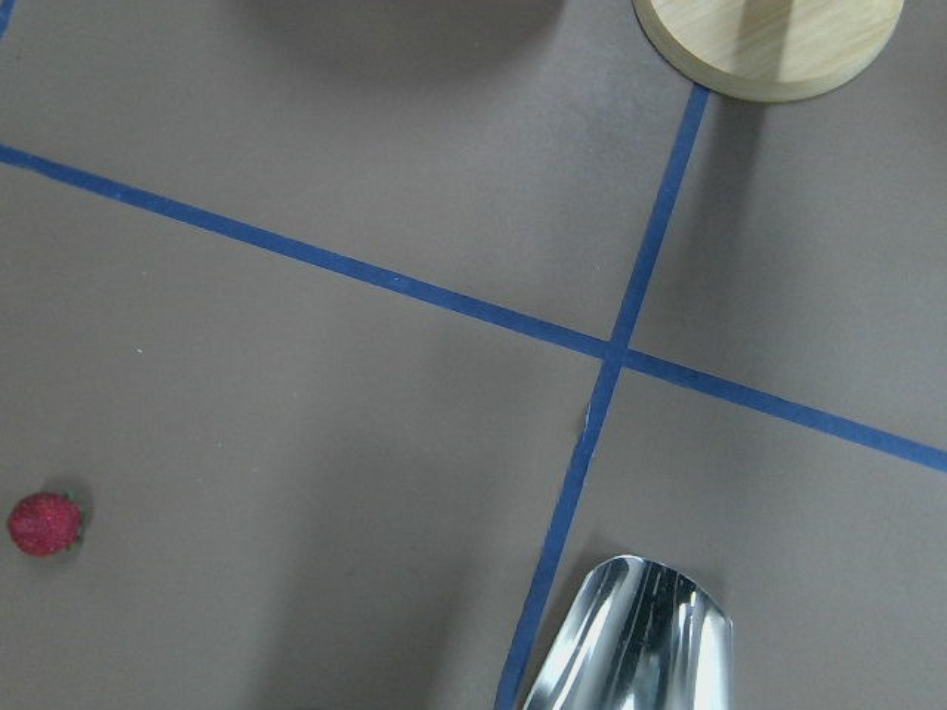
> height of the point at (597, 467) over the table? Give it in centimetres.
0.0 cm
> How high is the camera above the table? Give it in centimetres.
35.6 cm
